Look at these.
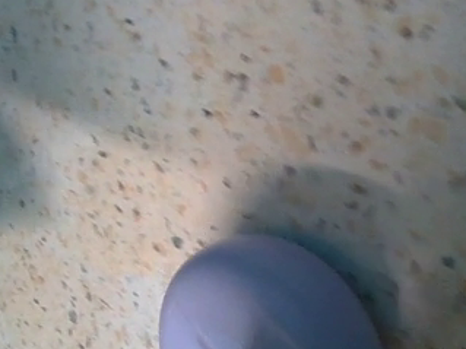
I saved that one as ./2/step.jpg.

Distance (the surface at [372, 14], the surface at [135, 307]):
10.1 cm
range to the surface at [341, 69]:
9.5 cm
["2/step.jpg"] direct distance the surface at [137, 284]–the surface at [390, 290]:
7.5 cm
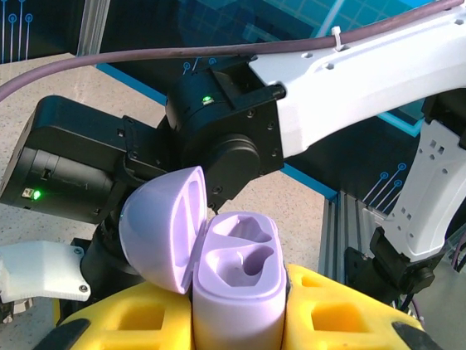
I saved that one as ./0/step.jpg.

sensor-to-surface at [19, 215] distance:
39.1 cm
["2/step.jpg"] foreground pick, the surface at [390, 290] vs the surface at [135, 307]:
The surface at [390, 290]
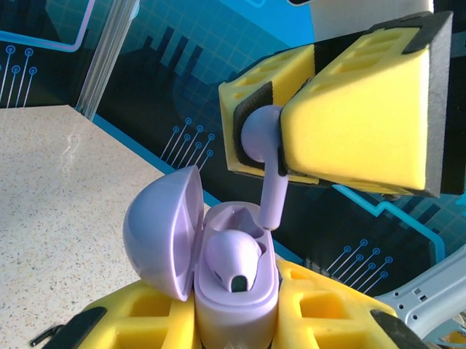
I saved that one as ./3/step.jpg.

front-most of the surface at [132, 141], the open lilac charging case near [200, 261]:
The open lilac charging case near [200, 261]
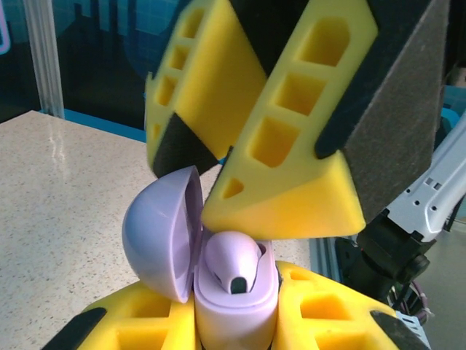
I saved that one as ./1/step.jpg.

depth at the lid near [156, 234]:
6.2 cm
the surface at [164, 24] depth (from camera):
61.1 cm
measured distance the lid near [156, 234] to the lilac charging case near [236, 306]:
2.3 cm
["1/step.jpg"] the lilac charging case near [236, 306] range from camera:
5.9 cm
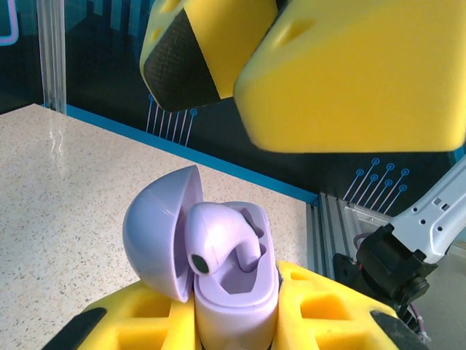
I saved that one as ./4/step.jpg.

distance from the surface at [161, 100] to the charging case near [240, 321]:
6.4 cm
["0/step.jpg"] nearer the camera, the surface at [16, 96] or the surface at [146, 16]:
The surface at [16, 96]
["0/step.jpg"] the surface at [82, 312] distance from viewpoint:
6.6 cm
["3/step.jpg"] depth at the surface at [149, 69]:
72.7 cm
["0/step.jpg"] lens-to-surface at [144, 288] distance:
7.5 cm
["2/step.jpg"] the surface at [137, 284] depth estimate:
15.0 cm
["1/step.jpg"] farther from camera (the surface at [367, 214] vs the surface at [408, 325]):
The surface at [408, 325]
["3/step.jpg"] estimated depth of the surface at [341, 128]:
6.7 cm
